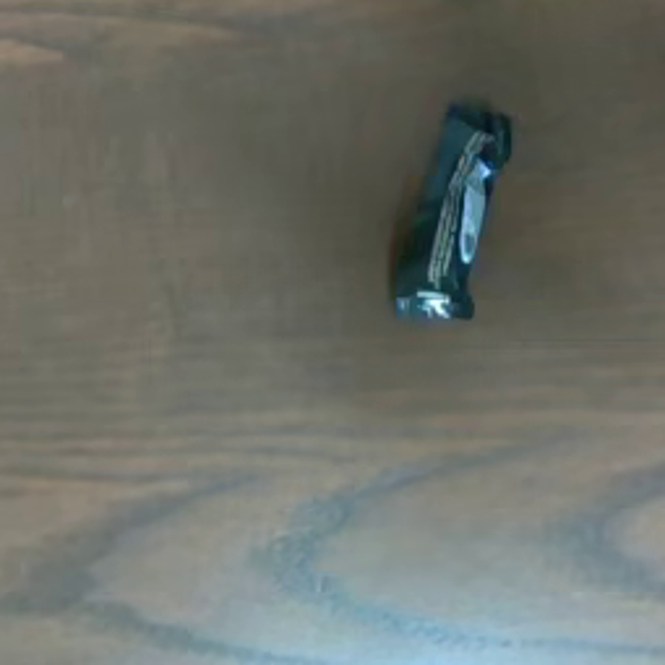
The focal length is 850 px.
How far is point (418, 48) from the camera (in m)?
0.34
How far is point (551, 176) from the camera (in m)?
0.33
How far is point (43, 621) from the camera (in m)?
0.33
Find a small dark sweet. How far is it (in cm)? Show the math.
Position in the image: (444, 236)
Endpoints: (427, 320), (477, 104)
Apparent size = sqrt((477 - 427)**2 + (320 - 104)**2) = 222 px
Actual size ~ 8.5 cm
Depth = focal length * actual size / apparent size = 850 * 8.5 / 222 = 32.5 cm
